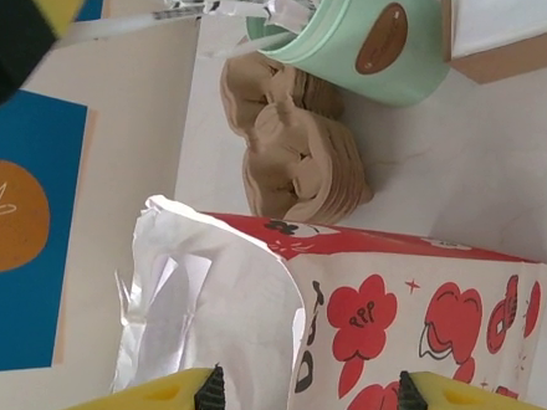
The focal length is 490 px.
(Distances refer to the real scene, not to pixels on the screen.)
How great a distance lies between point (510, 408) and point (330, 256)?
12.2 centimetres

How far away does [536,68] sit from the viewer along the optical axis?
363 millimetres

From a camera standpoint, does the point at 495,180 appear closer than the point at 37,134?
Yes

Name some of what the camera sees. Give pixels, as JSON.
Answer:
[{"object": "white stick", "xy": [133, 29]}]

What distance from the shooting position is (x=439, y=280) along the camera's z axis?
0.796 feet

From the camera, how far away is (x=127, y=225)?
0.844 meters

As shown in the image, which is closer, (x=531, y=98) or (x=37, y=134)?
(x=531, y=98)

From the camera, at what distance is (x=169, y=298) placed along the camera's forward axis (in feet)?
0.912

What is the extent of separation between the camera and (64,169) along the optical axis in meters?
0.776

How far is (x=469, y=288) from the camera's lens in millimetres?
262

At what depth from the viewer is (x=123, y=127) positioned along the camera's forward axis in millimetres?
834

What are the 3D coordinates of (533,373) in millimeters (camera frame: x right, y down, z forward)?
(188, 122, 336)

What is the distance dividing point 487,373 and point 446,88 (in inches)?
9.88

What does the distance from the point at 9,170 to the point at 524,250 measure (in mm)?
686

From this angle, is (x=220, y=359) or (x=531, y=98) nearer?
(x=220, y=359)

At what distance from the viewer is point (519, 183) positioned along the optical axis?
1.194 feet

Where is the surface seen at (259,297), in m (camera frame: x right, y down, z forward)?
(-0.009, 0.060, 0.317)

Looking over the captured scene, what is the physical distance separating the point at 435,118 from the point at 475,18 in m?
0.095
